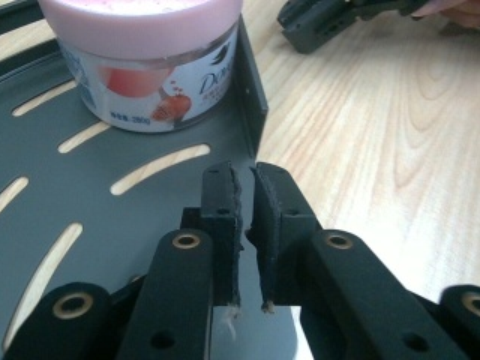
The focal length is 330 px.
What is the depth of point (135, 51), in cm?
13.3
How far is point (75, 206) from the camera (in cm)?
15.7
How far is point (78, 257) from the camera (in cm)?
14.5
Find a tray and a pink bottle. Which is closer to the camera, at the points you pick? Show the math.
Tray: at (20, 195), depth ≈ 15.9 cm
Pink bottle: at (147, 48), depth ≈ 13.2 cm
Depths: 13.2 < 15.9
Closer: pink bottle
